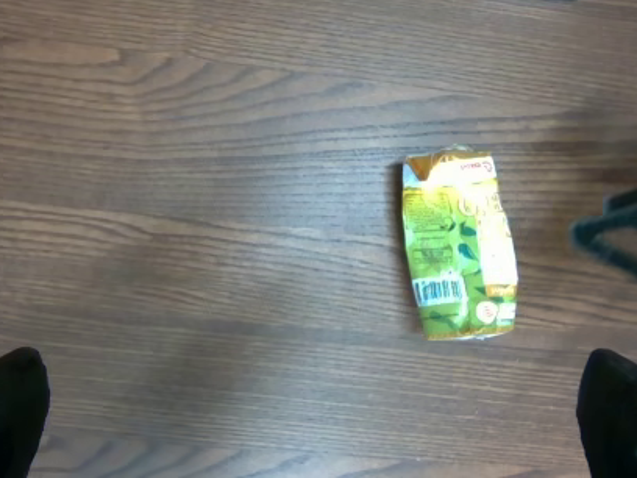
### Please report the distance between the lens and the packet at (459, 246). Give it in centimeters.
34.4 centimeters.

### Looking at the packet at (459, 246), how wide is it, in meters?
0.073 meters.

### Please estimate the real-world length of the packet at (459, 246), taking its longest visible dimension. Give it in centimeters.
13.1 centimeters.

